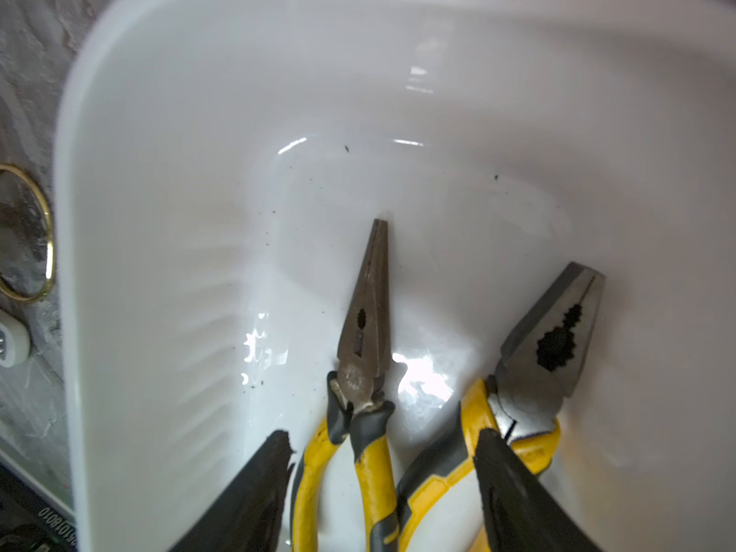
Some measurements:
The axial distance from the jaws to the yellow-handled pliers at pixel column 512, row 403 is 0.015 m.
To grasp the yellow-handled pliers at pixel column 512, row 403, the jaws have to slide right.
